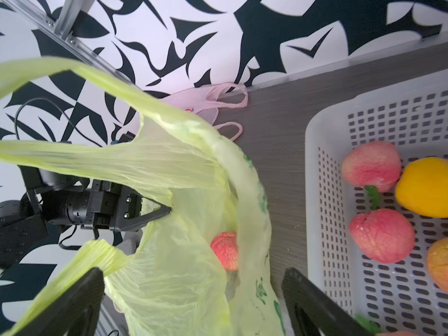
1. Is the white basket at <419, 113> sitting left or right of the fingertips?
right
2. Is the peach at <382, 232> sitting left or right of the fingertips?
right
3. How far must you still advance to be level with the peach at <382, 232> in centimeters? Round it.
11 cm
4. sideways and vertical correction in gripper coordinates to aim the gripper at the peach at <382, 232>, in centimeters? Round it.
22 cm right, 8 cm down
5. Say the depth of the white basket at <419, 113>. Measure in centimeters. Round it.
23 cm
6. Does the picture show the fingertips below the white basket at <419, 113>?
yes
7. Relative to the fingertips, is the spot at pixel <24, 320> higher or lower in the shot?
lower
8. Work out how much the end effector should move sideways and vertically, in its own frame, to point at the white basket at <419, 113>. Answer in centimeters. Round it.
27 cm right, 4 cm up
